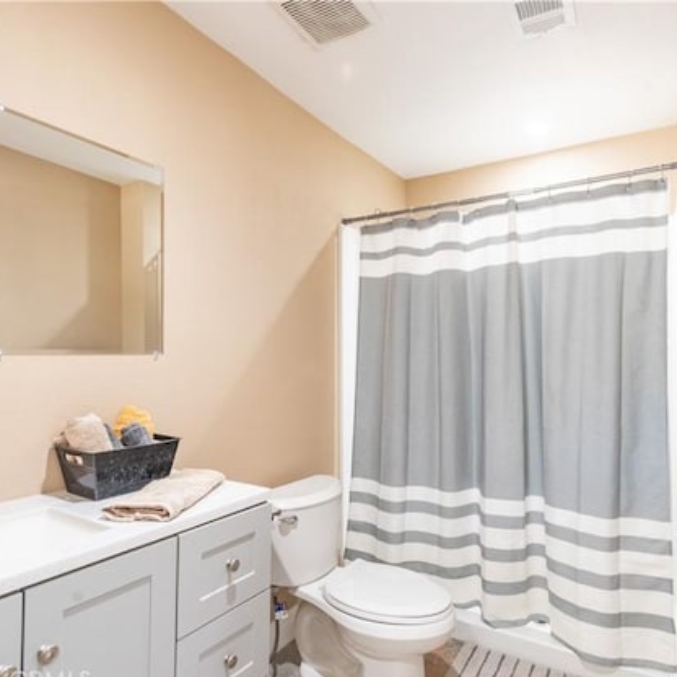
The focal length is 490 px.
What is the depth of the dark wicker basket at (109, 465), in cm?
132.4
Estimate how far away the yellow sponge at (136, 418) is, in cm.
146.6
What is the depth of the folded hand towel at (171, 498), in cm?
124.7
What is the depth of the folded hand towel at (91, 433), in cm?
131.7
